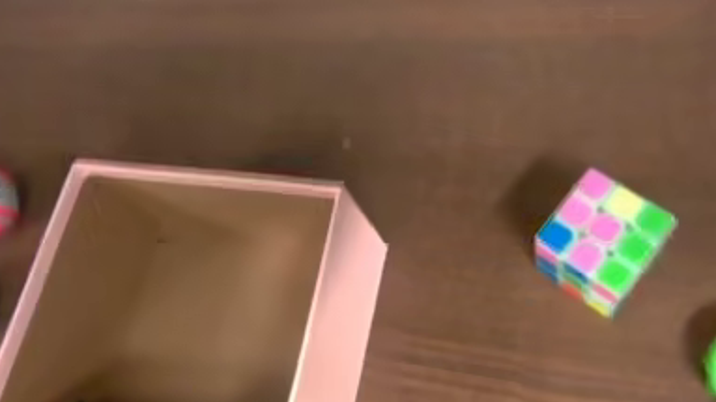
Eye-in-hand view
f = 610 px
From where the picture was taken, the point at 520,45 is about 46.1 cm away.
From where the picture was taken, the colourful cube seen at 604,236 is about 33.2 cm away.
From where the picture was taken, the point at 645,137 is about 40.4 cm away.
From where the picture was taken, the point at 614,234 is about 33.1 cm away.
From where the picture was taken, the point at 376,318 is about 40.9 cm away.
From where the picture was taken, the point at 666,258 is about 37.0 cm away.
